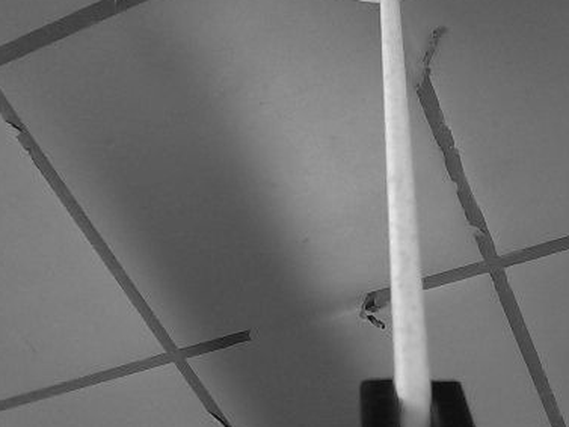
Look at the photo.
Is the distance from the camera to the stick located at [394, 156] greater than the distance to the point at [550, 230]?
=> Nope
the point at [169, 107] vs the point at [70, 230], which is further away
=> The point at [70, 230]
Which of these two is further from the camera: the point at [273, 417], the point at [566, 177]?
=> The point at [273, 417]
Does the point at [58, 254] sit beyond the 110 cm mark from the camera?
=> Nope
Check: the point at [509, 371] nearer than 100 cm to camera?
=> Yep
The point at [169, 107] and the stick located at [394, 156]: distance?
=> 25.1 cm
